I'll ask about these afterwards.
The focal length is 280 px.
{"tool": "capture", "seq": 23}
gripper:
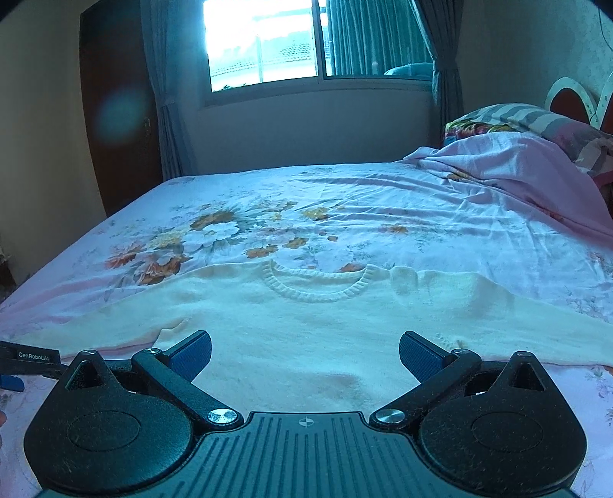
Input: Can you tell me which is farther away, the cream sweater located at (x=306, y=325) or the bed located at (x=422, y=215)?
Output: The bed.
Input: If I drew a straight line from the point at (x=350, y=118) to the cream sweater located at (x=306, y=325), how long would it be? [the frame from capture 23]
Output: Roughly 170.5 cm.
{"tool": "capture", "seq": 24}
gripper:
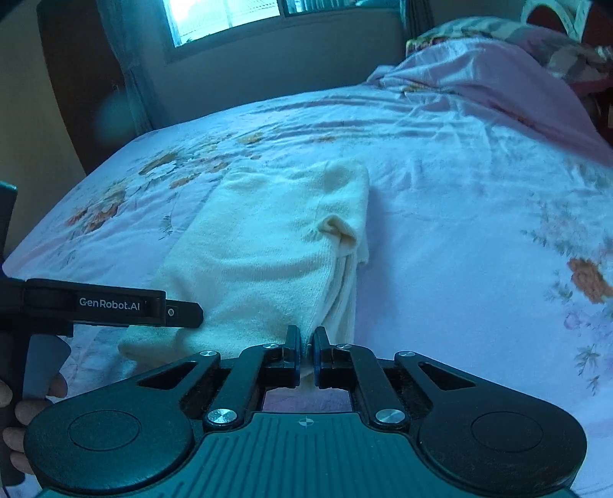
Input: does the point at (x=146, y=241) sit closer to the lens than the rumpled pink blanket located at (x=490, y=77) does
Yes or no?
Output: Yes.
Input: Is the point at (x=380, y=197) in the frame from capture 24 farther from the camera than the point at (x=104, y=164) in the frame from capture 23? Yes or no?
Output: No.
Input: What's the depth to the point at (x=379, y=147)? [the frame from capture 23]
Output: Roughly 172.3 cm.
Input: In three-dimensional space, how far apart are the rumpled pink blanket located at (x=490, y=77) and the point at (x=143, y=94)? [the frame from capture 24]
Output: Roughly 202.2 cm.
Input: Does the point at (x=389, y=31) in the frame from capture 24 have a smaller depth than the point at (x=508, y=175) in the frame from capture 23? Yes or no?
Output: No.
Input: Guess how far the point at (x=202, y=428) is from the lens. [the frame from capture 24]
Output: Roughly 5.5 cm.
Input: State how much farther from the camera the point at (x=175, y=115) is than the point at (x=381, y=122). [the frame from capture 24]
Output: Roughly 118.8 cm.
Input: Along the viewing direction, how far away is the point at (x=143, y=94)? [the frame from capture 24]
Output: Roughly 150.0 cm.
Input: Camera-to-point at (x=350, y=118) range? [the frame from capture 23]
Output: Roughly 167.4 cm.
